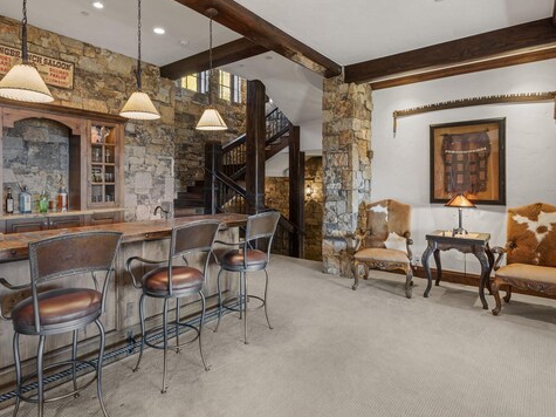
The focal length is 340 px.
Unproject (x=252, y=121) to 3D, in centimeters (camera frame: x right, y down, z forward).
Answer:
(-47, -154, 596)

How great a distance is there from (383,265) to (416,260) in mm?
1034

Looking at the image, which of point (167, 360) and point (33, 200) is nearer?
point (167, 360)

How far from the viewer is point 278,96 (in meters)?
6.28

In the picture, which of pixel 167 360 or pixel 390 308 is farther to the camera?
pixel 390 308

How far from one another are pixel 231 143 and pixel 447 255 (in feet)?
15.3

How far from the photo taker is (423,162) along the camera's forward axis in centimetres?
488

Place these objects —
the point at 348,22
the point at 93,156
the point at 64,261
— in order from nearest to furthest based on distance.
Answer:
1. the point at 64,261
2. the point at 348,22
3. the point at 93,156

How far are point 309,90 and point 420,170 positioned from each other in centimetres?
233

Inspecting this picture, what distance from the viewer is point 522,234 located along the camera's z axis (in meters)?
3.82

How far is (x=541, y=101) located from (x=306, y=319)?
366 centimetres

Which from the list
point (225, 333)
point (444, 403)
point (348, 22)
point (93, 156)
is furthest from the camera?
point (93, 156)

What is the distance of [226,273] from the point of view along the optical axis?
11.6 ft

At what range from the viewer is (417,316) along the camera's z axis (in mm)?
3538

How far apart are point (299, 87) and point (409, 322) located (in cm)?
415

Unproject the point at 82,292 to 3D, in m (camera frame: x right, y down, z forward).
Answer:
(-1.08, 0.46, 1.85)

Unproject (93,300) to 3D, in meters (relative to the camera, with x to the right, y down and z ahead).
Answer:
(-1.00, 0.49, 1.81)

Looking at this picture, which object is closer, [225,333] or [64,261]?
[64,261]

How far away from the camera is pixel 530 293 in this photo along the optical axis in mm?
4256

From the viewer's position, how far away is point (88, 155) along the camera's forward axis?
163 inches

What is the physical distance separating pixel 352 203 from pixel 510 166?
1.89 metres

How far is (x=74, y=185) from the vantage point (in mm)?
4192

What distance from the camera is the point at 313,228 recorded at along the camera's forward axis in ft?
29.5
